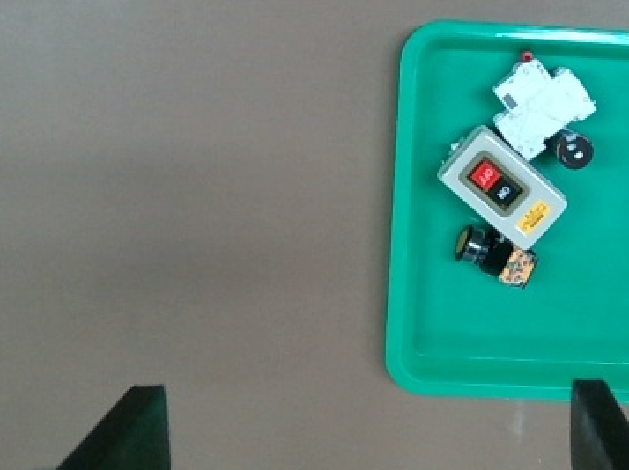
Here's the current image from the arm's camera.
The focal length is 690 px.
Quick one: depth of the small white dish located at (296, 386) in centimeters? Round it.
This photo doesn't show any small white dish.
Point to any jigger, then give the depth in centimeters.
No jigger in view, so I can't say.
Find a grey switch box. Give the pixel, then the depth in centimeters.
(504, 187), 56 cm
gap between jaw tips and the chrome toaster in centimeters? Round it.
I'd need a view that shows the chrome toaster, and this one doesn't.
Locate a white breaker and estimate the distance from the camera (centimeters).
(541, 101), 57 cm
